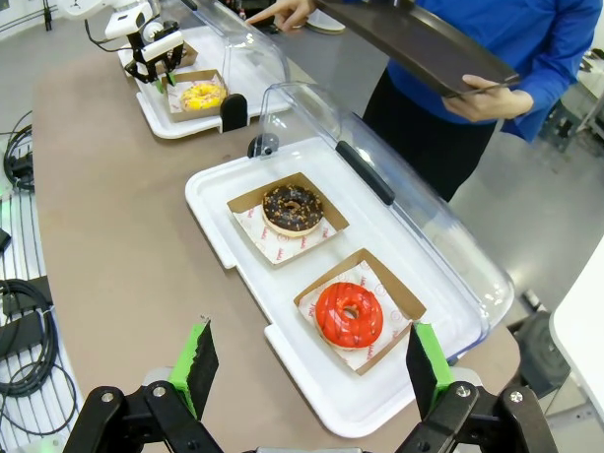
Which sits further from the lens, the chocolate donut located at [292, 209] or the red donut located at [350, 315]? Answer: chocolate donut
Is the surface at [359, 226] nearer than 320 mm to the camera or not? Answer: no
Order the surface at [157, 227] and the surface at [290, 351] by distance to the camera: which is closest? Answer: surface at [290, 351]
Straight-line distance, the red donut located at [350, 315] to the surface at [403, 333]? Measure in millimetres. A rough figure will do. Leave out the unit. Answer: 81
